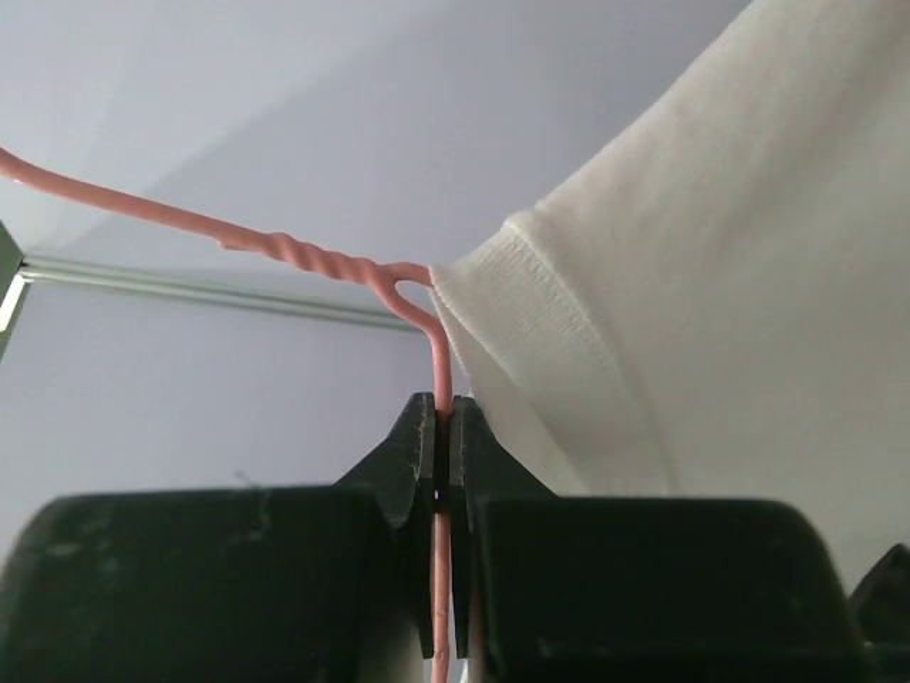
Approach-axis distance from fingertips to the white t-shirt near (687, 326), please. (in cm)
Approx. 3.0 centimetres.
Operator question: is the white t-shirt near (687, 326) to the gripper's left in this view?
No.
